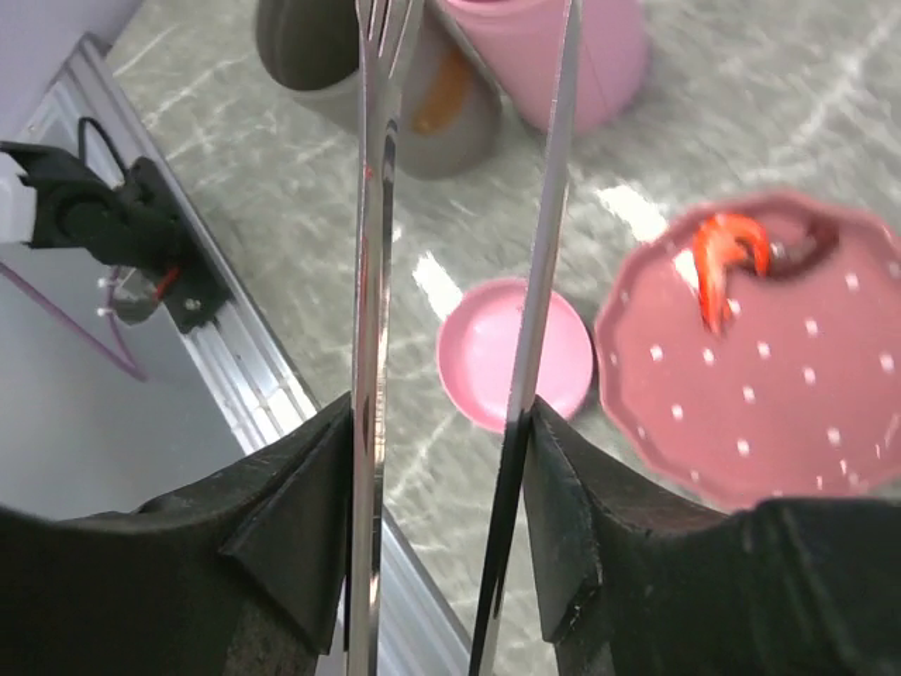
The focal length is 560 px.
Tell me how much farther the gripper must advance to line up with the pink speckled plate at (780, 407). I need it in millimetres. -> ~104 mm
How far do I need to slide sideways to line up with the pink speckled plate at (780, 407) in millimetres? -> 203 mm to the right
